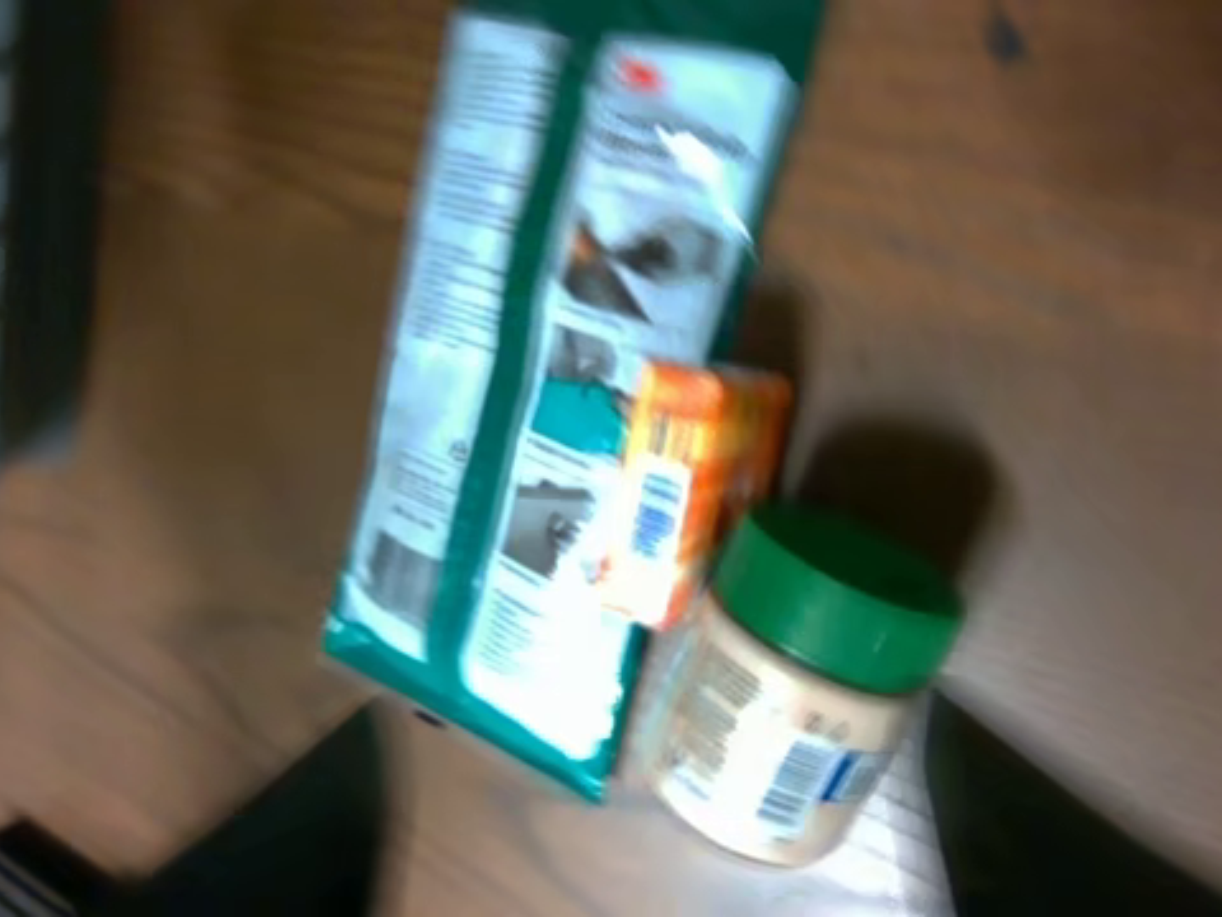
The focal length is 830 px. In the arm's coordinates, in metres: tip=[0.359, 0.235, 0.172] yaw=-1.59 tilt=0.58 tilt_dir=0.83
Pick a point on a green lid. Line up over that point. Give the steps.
Green lid: at (831, 594)
Spot straight below the gripper: (858, 565)
Gap right in the picture ≈ -0.004 m
Gap up in the picture ≈ -0.006 m
Picture right, in the arm's axes = (cos(yaw), sin(yaw)) = (cos(-1.59), sin(-1.59)) = (-0.019, -1.000)
Picture up, in the arm's axes = (-sin(yaw), cos(yaw)) = (1.000, -0.019)
Move = gap right × picture right + gap up × picture up = -0.004 × (-0.019, -1.000) + (-0.006) × (1.000, -0.019) = (-0.006, 0.004) m
Target = tip + move = (0.359, 0.235) + (-0.006, 0.004) = (0.353, 0.239) m
Distance to move = √((-0.006)² + 0.004²) = 0.007 m
Lined up before the move (within 0.02 m)? 0.007 < 0.02, so yes
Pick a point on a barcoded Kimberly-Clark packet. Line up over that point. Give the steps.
Barcoded Kimberly-Clark packet: at (617, 103)
Spot straight below the gripper: (858, 565)
Gap right in the picture ≈ -0.086 m
Gap up in the picture ≈ 0.137 m
Picture right, in the arm's axes = (cos(yaw), sin(yaw)) = (cos(-1.59), sin(-1.59)) = (-0.019, -1.000)
Picture up, in the arm's axes = (-sin(yaw), cos(yaw)) = (1.000, -0.019)
Move = gap right × picture right + gap up × picture up = -0.086 × (-0.019, -1.000) + 0.137 × (1.000, -0.019) = (0.139, 0.083) m
Target = tip + move = (0.359, 0.235) + (0.139, 0.083) = (0.498, 0.318) m
Distance to move = √(0.139² + 0.083²) = 0.162 m
Lined up before the move (within 0.02 m)? 0.162 ≥ 0.02, so no
